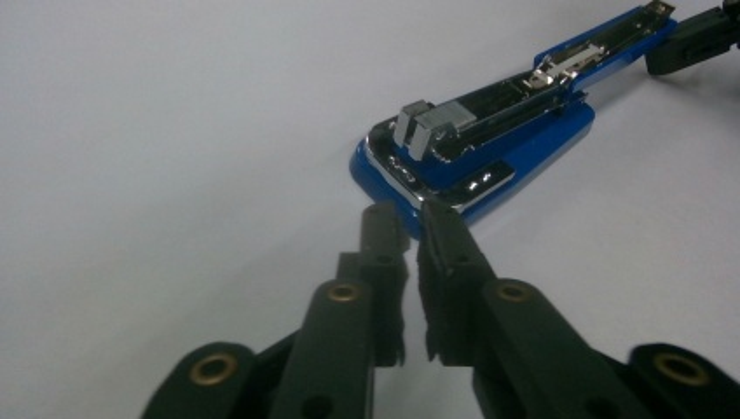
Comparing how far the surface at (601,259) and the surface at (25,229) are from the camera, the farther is the surface at (601,259).
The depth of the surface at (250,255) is 0.137 metres.
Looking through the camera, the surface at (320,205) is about 0.154 metres away.
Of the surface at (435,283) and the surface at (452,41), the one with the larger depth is the surface at (452,41).
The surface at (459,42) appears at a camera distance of 0.248 metres.
